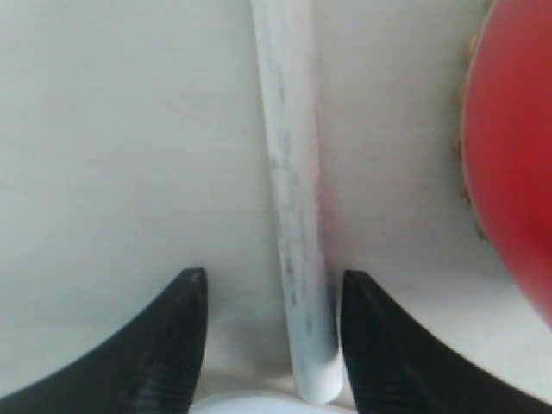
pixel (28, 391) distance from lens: 6.2 cm
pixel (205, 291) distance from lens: 11.7 cm
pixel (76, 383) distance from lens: 6.4 cm
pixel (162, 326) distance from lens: 8.4 cm
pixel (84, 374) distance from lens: 6.7 cm
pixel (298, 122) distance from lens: 11.2 cm
